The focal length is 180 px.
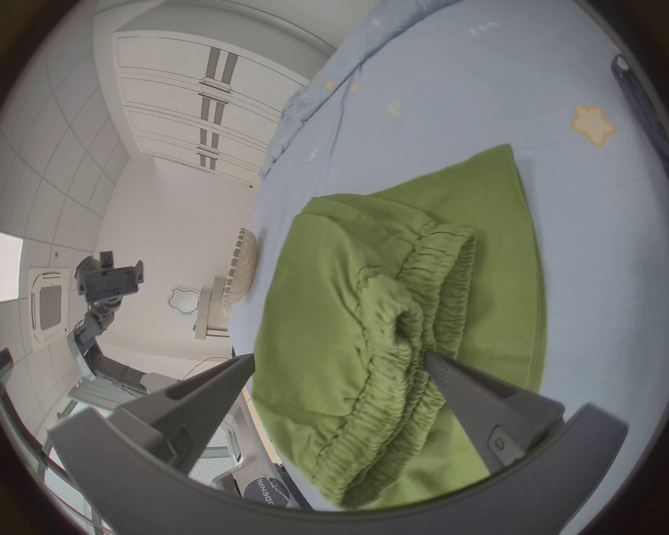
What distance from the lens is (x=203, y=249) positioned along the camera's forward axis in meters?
2.765

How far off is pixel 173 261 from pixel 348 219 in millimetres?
3549

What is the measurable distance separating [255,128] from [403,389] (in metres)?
1.712

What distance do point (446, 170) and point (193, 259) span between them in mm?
3573

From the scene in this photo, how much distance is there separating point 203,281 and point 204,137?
2382 mm

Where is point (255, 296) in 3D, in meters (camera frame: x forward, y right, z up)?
(0.451, -0.204, -0.073)

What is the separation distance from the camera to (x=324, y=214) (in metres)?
0.163

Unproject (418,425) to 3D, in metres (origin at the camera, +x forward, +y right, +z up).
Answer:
(0.084, 0.053, -0.098)

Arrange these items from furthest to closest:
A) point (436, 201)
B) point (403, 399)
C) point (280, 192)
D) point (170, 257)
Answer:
point (170, 257), point (280, 192), point (436, 201), point (403, 399)

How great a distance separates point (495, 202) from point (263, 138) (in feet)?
5.641

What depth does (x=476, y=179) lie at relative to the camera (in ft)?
0.284

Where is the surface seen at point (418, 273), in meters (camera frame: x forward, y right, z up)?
(0.095, 0.047, -0.003)

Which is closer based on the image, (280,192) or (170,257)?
(280,192)

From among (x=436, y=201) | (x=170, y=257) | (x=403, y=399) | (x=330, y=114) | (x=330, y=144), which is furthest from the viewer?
(x=170, y=257)

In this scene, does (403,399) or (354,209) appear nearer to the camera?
(403,399)

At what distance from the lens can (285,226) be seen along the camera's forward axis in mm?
370

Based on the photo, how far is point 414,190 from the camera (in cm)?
12.7

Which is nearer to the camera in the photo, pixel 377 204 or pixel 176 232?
pixel 377 204

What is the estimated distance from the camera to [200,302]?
8.661ft

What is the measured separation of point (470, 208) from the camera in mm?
90

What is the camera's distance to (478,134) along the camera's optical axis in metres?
0.091

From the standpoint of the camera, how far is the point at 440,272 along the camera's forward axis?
8.6 cm

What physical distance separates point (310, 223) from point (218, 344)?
3694 millimetres
